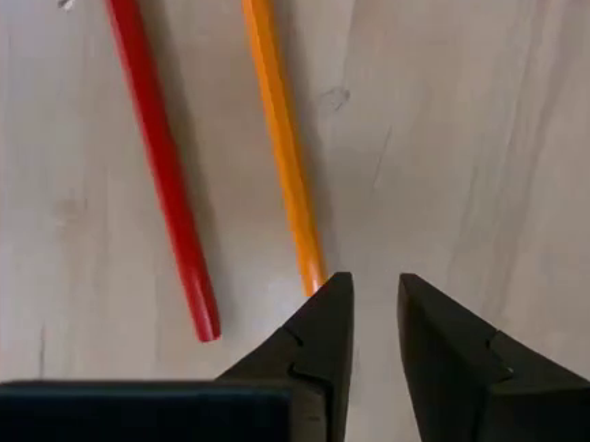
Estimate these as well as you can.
depth at pixel (x=156, y=293) (cm) = 13.5
depth to pixel (x=371, y=377) (cm) = 15.1
pixel (x=293, y=240) observed depth (cm) = 13.4
estimated depth of pixel (x=581, y=67) (cm) = 12.8
